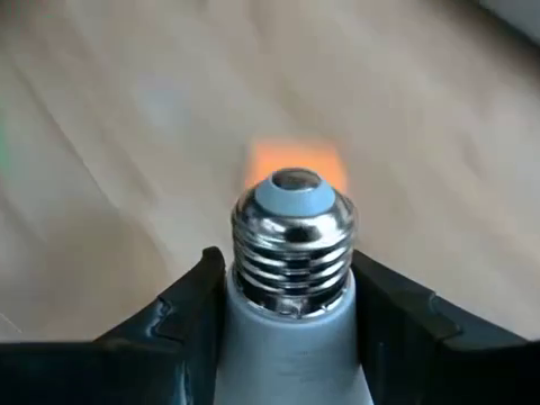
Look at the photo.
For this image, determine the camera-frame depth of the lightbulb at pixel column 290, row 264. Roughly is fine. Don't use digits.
seventy-three millimetres

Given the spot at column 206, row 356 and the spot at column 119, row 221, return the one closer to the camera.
the spot at column 206, row 356

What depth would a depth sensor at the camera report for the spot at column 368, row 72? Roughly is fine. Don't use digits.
three hundred fifty millimetres

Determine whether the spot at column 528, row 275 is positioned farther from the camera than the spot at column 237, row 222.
yes

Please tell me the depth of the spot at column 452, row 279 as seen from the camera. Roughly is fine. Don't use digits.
two hundred ninety-five millimetres

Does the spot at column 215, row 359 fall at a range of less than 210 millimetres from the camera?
yes

